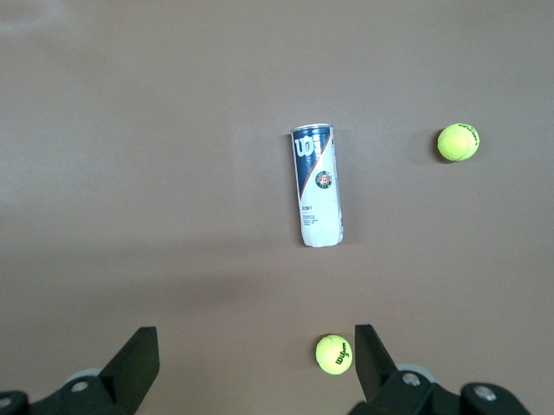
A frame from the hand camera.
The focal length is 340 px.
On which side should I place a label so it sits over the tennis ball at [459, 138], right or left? Right.
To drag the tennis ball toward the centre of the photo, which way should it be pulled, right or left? Left.
